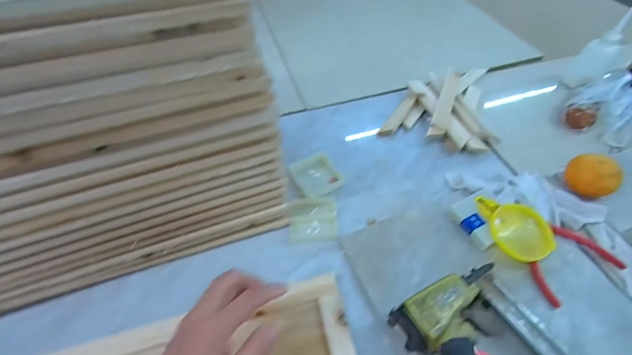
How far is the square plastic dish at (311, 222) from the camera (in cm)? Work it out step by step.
Edge pixels: (285, 212), (336, 212)
Real size ≈ 7.9 cm
Apparent size = 336 - 285 = 51 px
Focal length ≈ 310 px
Depth = focal length × real size / apparent size = 310 × 7.9 / 51 = 48.0 cm
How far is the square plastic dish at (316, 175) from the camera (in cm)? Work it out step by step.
Edge pixels: (296, 186), (332, 166)
Real size ≈ 7.1 cm
Apparent size = √((332 - 296)² + (186 - 166)²) = 41 px
Depth = focal length × real size / apparent size = 310 × 7.1 / 41 = 53.7 cm
